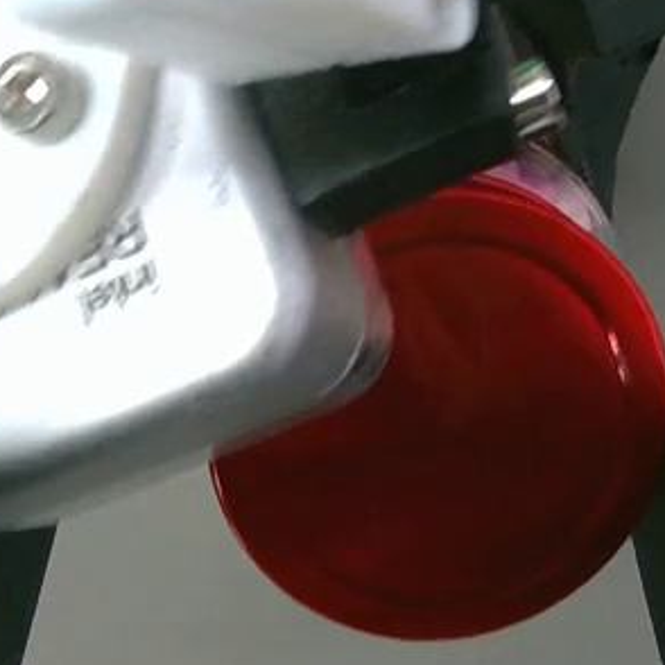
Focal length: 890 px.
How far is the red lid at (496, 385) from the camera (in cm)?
12.2
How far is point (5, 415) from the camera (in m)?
0.059
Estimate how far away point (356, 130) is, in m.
0.056
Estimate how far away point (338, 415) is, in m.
0.118
